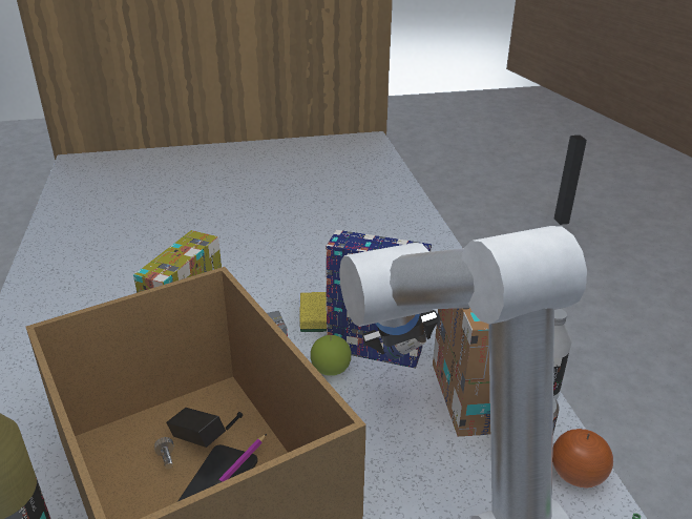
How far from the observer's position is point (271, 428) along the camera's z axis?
41.36 inches

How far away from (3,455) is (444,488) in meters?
0.583

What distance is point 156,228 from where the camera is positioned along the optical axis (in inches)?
63.57

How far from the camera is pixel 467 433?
104.8cm

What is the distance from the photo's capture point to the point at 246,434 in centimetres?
104.4

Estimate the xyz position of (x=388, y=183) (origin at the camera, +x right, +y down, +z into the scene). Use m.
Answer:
(0.113, -0.206, 1.839)

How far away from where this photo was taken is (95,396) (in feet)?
3.351

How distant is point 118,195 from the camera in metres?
1.765

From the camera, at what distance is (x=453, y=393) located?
41.84 inches

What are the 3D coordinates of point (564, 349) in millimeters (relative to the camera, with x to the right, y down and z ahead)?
(339, 140, 1061)

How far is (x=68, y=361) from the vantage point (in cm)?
96.9

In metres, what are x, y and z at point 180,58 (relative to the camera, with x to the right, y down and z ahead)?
(-0.475, -0.576, 1.930)

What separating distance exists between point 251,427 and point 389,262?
0.435m

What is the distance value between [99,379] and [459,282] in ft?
1.982

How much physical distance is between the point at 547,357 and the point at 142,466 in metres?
0.621

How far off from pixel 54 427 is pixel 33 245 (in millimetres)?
629

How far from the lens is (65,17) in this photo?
181.5 centimetres
